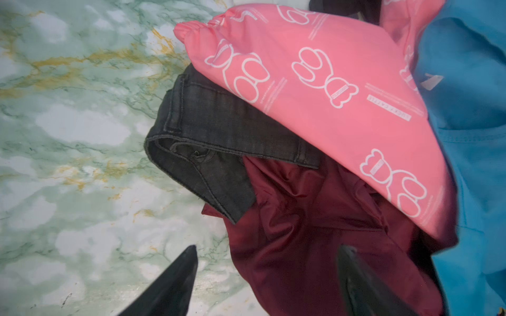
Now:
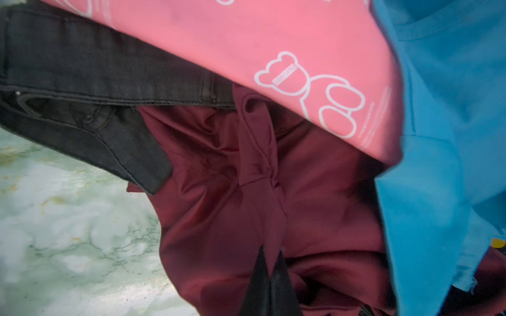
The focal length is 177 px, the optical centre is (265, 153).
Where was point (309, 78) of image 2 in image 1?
[391, 171]
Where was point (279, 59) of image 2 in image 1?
[372, 154]
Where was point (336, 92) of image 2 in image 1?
[408, 184]
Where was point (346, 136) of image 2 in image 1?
[412, 216]
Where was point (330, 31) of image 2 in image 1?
[406, 139]
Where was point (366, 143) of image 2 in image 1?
[424, 223]
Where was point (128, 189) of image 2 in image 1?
[202, 212]
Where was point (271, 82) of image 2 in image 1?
[369, 172]
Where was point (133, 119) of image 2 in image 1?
[228, 159]
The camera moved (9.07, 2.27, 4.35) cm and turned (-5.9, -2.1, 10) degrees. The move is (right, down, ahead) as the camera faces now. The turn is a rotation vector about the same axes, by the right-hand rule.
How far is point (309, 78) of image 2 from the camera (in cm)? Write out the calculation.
Same point in image 1: (391, 171)
Lens distortion: small
Without the rotation = (391, 171) rotated by (5.9, 2.1, -10) degrees = (401, 130)
Parallax in x = 401 − 309 = 92 px
Pixels from centre = 401 − 265 = 136 px
Depth = (focal length × move right − pixels from centre × move ahead) / parallax = (177 × 9.07 − 136 × 4.35) / 92 = (1605.39 − 591.6) / 92 = 1013.79 / 92 = 11.0 cm
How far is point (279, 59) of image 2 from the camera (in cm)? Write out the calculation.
Same point in image 1: (372, 154)
Lens distortion: small, but non-square pixels can throw off triangulation
Estimated depth ≈ 11.0 cm
